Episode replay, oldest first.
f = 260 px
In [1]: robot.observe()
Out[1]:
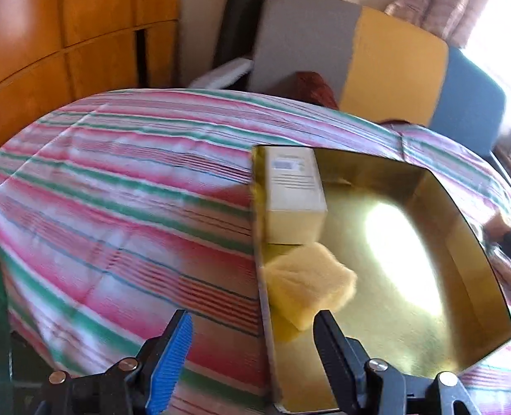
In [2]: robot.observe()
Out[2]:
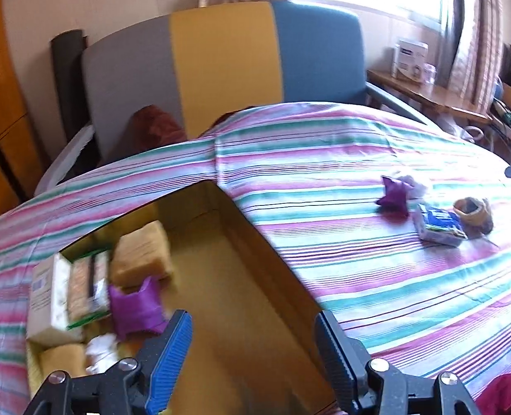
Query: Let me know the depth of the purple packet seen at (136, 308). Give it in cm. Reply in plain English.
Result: Around 19.3 centimetres.
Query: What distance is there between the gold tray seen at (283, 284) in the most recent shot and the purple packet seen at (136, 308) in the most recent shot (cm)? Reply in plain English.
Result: About 13.6 centimetres apart.
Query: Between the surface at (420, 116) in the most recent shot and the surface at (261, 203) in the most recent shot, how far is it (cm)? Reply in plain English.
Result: ~71.0 centimetres
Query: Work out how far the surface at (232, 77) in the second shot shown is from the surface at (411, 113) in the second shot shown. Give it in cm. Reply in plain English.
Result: Around 62.6 centimetres, point to point.
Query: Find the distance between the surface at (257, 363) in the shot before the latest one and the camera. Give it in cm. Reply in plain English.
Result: Roughly 16.8 centimetres from the viewpoint.
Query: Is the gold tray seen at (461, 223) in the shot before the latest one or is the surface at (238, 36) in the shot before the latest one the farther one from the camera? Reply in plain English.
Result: The more distant is the surface at (238, 36) in the shot before the latest one.
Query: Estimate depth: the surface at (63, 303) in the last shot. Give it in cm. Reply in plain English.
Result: It's roughly 19.7 centimetres from the lens.
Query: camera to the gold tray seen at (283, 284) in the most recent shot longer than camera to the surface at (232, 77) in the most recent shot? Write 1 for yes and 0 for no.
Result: 0
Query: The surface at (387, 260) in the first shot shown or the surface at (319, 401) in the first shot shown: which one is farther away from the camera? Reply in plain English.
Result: Looks like the surface at (387, 260) in the first shot shown.
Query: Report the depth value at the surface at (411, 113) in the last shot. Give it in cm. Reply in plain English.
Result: About 69.6 centimetres from the camera.
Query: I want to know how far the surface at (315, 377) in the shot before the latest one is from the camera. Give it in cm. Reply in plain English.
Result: That's 16.2 centimetres.
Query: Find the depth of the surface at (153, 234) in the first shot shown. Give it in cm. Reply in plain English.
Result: 24.9 centimetres.
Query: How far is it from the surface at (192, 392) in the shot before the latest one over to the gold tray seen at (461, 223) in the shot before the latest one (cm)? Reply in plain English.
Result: Around 35.3 centimetres.
